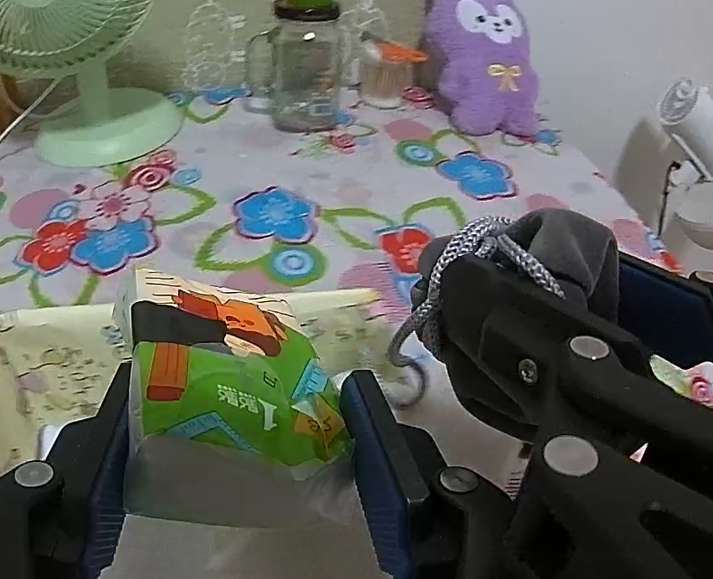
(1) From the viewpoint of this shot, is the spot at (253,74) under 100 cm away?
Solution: yep
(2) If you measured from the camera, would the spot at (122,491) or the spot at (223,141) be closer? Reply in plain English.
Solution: It looks like the spot at (122,491) is nearer.
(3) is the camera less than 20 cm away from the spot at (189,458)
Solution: yep
